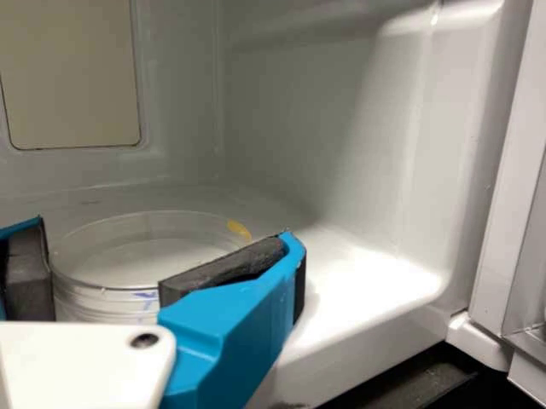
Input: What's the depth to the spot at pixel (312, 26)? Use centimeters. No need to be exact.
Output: ~25 centimeters.
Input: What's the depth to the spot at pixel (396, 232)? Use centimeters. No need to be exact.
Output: ~21 centimeters.
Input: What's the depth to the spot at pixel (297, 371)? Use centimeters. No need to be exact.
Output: ~15 centimeters.
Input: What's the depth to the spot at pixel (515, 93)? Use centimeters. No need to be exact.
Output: ~16 centimeters.
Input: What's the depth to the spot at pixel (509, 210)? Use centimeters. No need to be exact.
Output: ~17 centimeters.
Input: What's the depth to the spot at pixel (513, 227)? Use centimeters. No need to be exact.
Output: ~17 centimeters.
